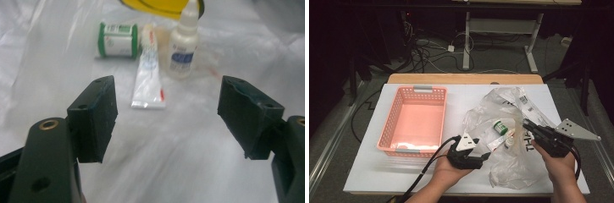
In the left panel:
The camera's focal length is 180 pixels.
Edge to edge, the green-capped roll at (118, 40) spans 43 mm.
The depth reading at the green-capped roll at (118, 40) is 208 mm.
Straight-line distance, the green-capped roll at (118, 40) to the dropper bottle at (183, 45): 75 mm.
